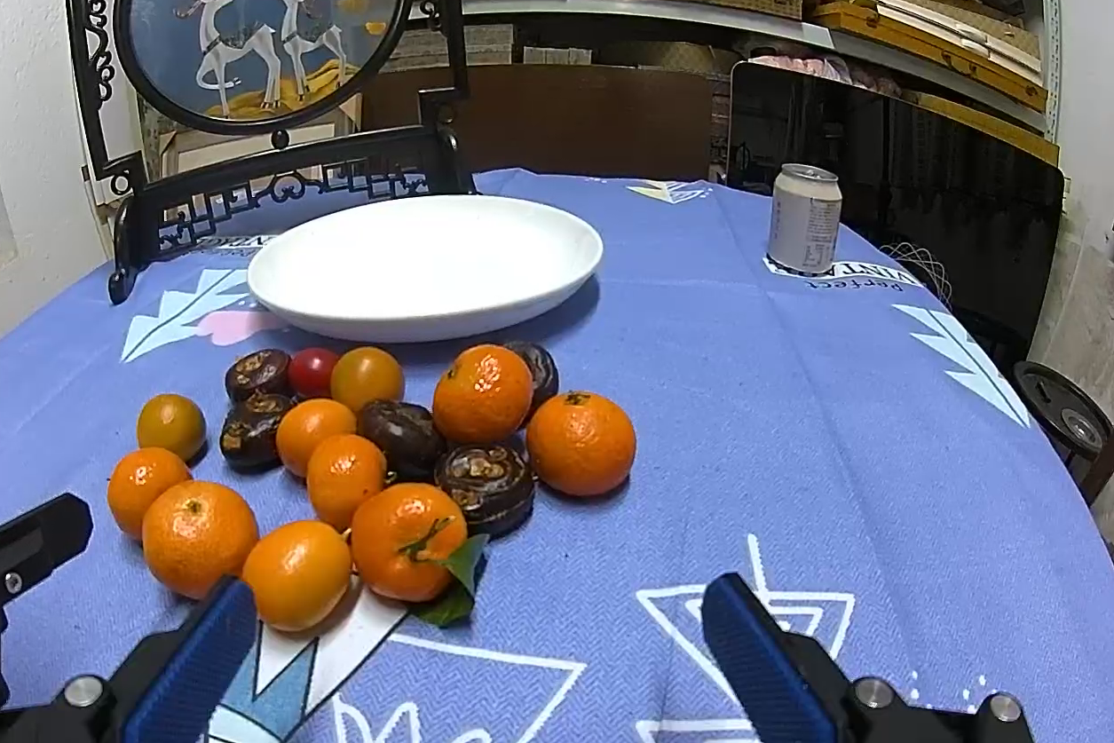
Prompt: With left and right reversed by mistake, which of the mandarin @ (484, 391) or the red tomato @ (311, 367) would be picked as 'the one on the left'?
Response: the mandarin

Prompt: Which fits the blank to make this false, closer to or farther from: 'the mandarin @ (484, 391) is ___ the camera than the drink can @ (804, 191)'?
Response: farther from

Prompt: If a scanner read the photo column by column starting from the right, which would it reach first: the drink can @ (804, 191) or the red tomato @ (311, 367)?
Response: the drink can

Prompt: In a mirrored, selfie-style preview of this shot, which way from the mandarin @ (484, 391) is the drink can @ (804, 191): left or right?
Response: left

